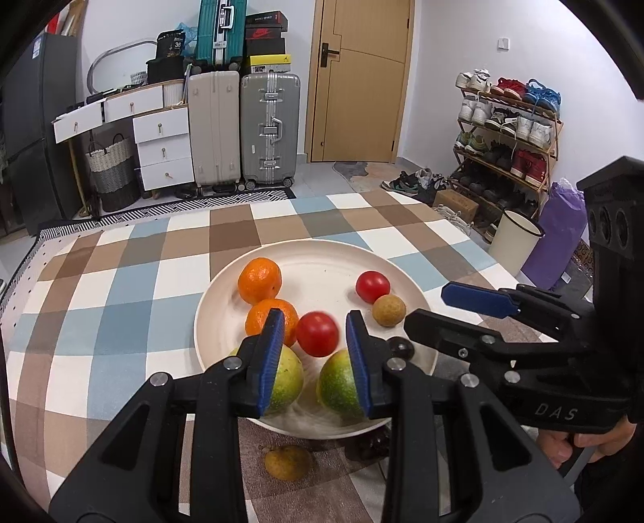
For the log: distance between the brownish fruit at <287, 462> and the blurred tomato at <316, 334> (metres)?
Around 0.082 m.
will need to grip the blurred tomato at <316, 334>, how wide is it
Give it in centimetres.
Around 2.7 cm.
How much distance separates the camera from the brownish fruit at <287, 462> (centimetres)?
Around 9.9 cm.
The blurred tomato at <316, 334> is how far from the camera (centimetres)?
Around 14.3 cm.
